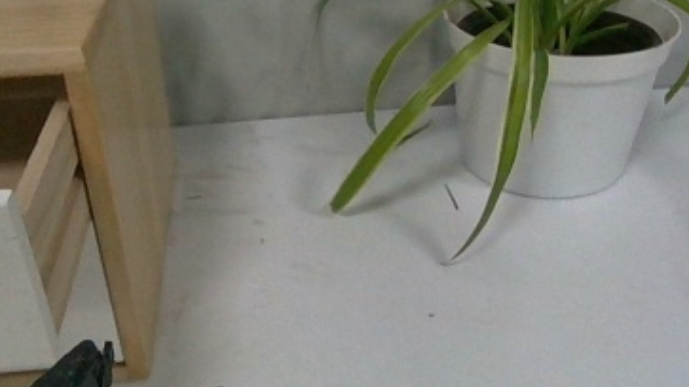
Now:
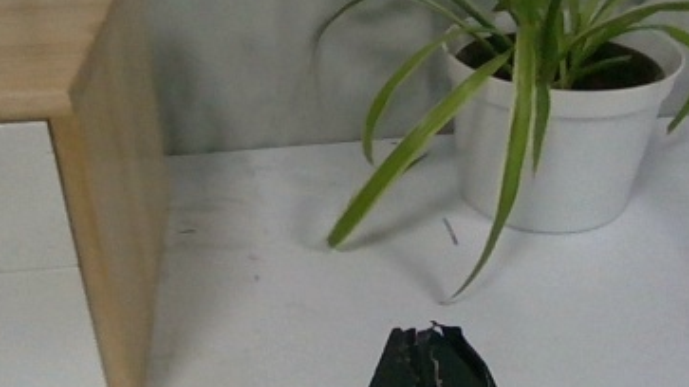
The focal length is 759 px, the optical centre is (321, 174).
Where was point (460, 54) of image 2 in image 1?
[461, 22]
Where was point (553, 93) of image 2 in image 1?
[551, 59]
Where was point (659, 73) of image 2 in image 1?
[656, 39]
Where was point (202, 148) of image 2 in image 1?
[207, 119]
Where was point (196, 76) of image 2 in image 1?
[202, 47]
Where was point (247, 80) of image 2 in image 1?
[252, 51]
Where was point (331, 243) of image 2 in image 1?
[334, 208]
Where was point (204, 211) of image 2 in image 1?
[210, 178]
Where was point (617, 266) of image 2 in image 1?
[614, 229]
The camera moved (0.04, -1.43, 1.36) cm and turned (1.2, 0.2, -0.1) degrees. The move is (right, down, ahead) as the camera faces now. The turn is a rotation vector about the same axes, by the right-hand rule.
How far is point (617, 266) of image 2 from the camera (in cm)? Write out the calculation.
Match in image 1: (614, 229)
Lens distortion: small
Corrected for the turn = (614, 229) rotated by (-1.2, -0.2, 0.1) degrees = (611, 245)
Disparity in y = 245 - 266 = -21 px
Pixels from centre = 245 - 174 = 71 px
Depth = (focal length · move down - pixels from centre · move ahead) / disparity = (759 · (-1.43) - 71 · 1.36) / (-21) = (-1085.37 - 96.56) / (-21) = -1181.93 / (-21) = 56.3 cm
